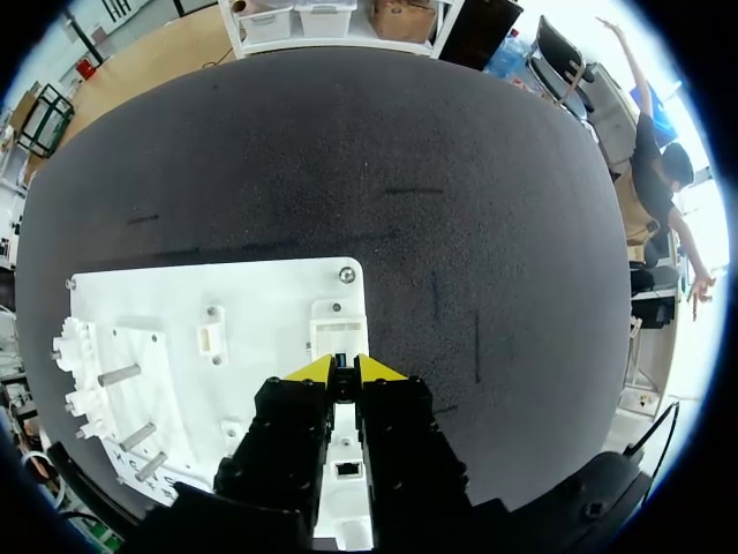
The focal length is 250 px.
camera depth of the surface at (170, 352): 0.125 meters.
line length the surface at (536, 260) to the surface at (491, 136): 0.121 meters.
range the surface at (233, 315) to the surface at (447, 195): 0.168 meters.
sensor-to-surface at (233, 315) distance: 0.134 meters.
sensor-to-surface at (491, 136) distance: 0.179 meters.
